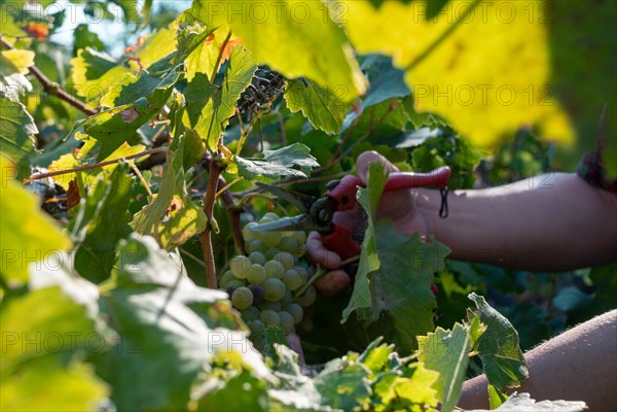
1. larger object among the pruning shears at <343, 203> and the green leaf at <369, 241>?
pruning shears
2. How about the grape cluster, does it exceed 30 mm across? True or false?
True.
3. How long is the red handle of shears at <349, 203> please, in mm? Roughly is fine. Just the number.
151
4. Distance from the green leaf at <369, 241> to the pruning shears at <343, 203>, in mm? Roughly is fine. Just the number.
156
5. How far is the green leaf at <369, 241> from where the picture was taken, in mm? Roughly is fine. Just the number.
1048
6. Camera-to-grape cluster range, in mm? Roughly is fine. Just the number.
1092
